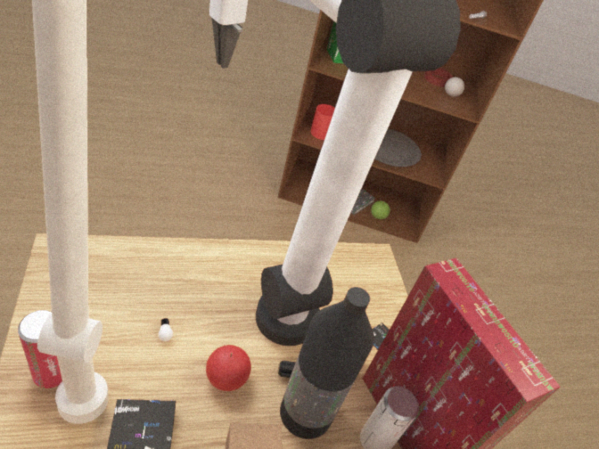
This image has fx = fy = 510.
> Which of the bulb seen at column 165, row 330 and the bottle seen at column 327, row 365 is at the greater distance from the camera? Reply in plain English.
Between the bulb seen at column 165, row 330 and the bottle seen at column 327, row 365, the more distant from the lens is the bulb.
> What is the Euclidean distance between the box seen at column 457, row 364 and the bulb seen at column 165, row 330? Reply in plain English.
A string stretched from the box seen at column 457, row 364 to the bulb seen at column 165, row 330 would measure 18.8 inches.
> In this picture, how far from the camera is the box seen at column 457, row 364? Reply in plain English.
The box seen at column 457, row 364 is at a depth of 26.2 inches.
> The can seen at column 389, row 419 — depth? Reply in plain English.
The can seen at column 389, row 419 is at a depth of 28.7 inches.
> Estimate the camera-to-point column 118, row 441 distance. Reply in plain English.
The distance between the lens and point column 118, row 441 is 28.5 inches.
